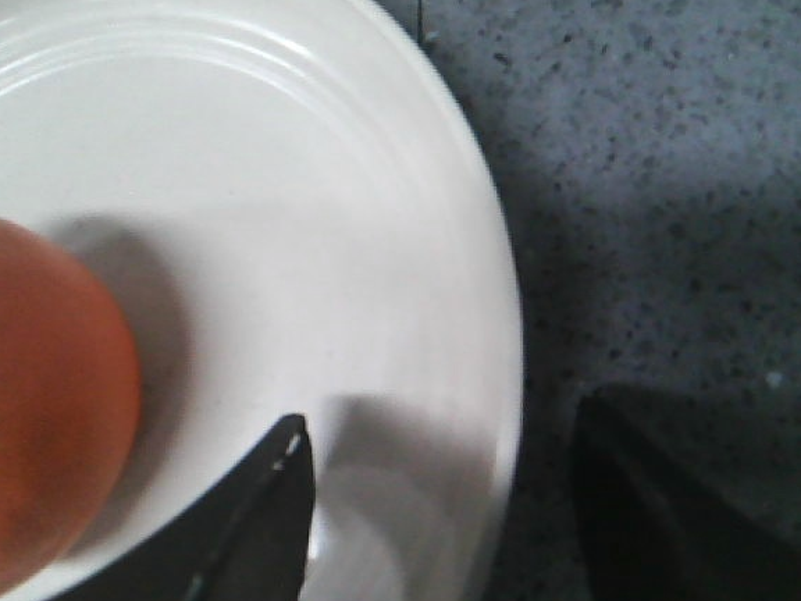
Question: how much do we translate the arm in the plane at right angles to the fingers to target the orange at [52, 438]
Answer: left 62 mm, then up 9 mm

